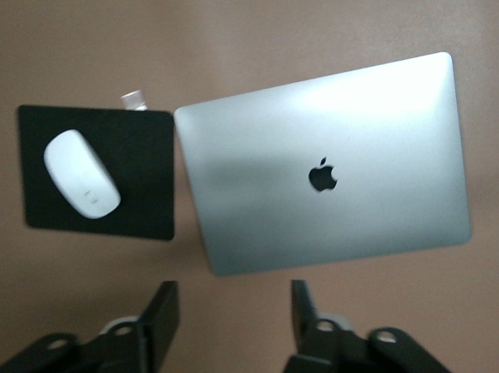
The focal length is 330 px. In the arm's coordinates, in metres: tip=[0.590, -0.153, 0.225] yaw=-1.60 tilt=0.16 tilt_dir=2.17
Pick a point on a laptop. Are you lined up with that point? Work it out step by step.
Laptop: pixel (333, 168)
Where the gripper would land: (271, 190)
Offset right in the image ≈ 0.070 m
Offset up in the image ≈ 0.025 m
Image right, in the arm's axes = (cos(yaw), sin(yaw)) = (cos(-1.60), sin(-1.60)) = (-0.029, -1.000)
Image up, in the arm's axes = (-sin(yaw), cos(yaw)) = (1.000, -0.029)
Move = offset right · image right + offset up · image up = 0.070 · (-0.029, -1.000) + 0.025 · (1.000, -0.029) = (0.023, -0.071) m
Goal = tip + move = (0.590, -0.153) + (0.023, -0.071) = (0.613, -0.224) m
Length of the move = √(0.023² + (-0.071)²) = 0.075 m
Lined up (within 0.02 m)? 0.075 ≥ 0.02, so no
